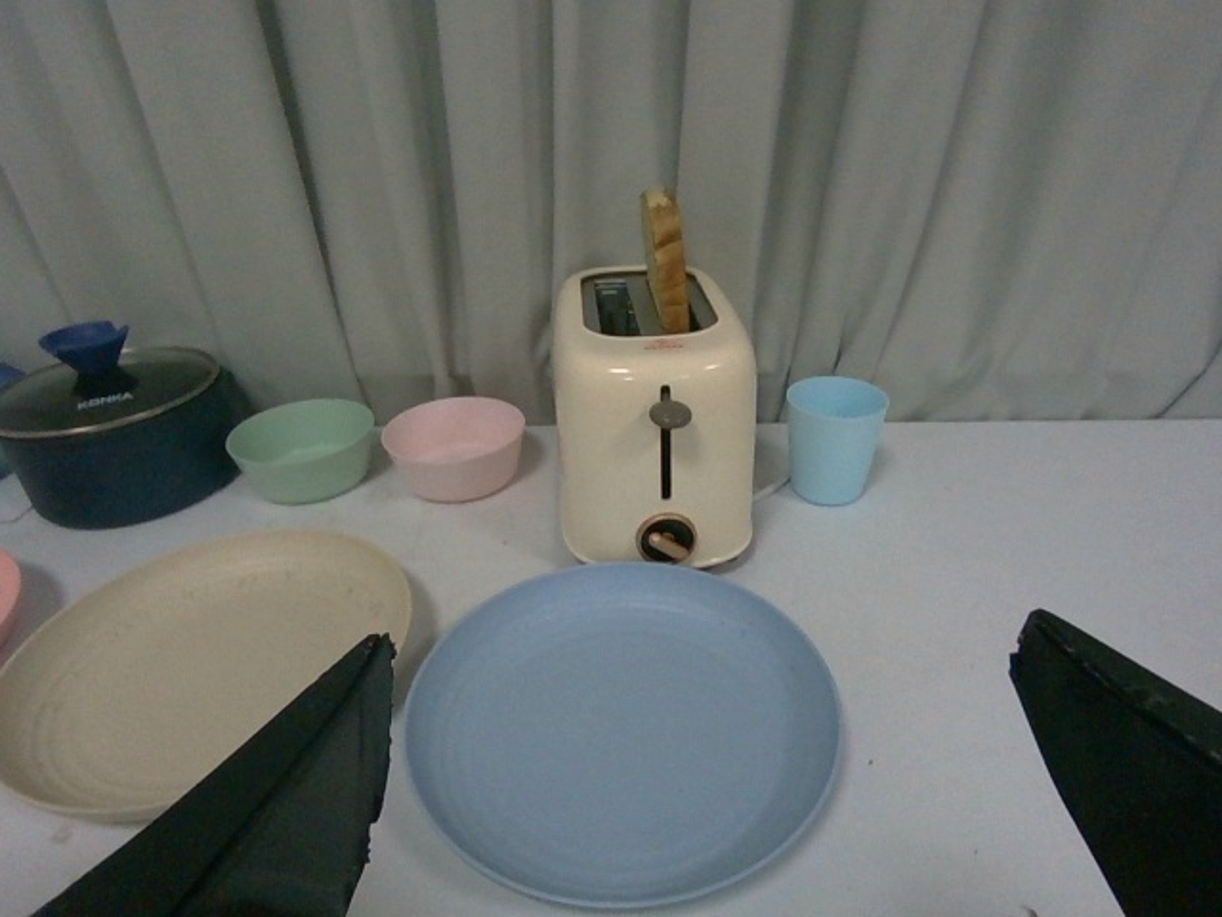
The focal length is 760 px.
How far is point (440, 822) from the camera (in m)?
0.345
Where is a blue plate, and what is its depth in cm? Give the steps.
Location: (625, 725)
Edge pixels: (407, 735), (839, 735)
Apparent span = 839 - 407 = 432 px
Actual span: about 21.8 cm
Depth = focal length * actual span / apparent span = 760 * 21.8 / 432 = 38.4 cm
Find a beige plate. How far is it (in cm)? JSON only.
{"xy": [134, 692], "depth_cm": 43.9}
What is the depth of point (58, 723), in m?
0.415
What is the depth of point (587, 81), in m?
0.550
